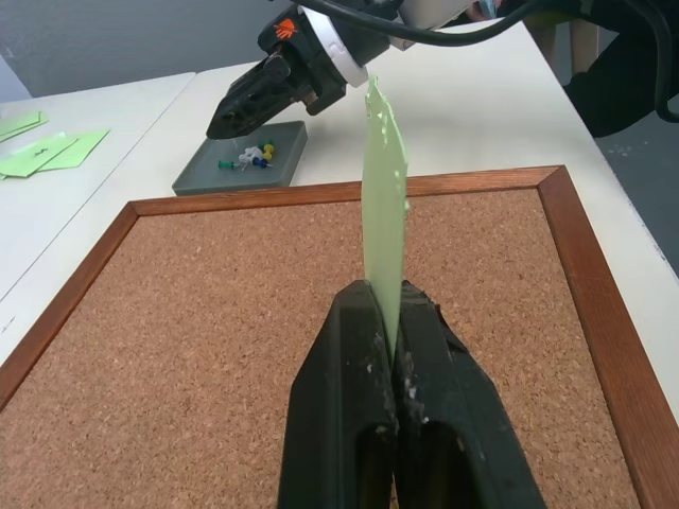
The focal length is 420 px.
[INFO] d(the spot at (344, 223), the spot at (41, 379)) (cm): 17.5
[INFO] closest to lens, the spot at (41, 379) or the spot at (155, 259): spot at (41, 379)
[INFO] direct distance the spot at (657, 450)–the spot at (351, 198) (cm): 18.3
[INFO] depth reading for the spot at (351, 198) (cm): 25.4
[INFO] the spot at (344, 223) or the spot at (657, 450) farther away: spot at (344, 223)
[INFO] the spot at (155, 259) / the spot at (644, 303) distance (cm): 25.8
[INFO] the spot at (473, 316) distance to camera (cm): 17.9
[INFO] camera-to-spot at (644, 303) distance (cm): 18.0
